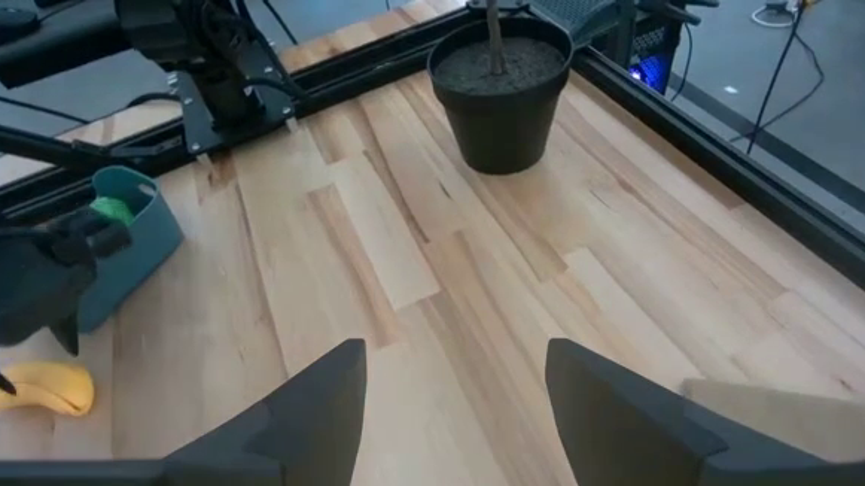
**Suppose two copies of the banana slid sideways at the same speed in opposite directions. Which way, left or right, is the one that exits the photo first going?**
left

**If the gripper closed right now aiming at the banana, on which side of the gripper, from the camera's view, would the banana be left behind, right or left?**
left

